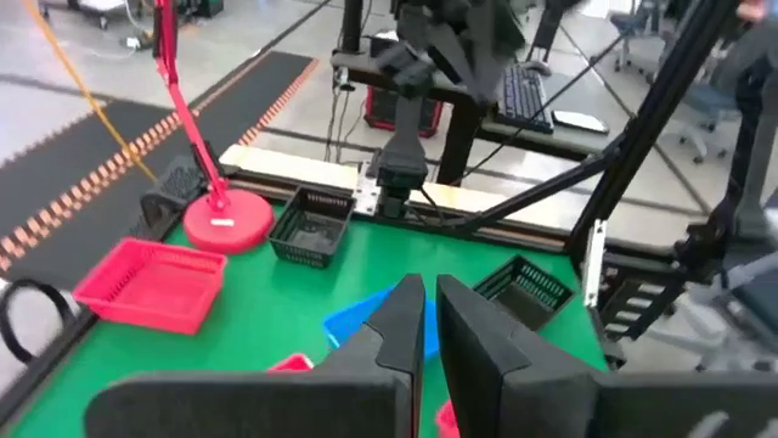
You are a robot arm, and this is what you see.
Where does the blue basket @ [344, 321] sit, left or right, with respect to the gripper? left
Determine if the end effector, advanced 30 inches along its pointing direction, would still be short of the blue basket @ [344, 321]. no
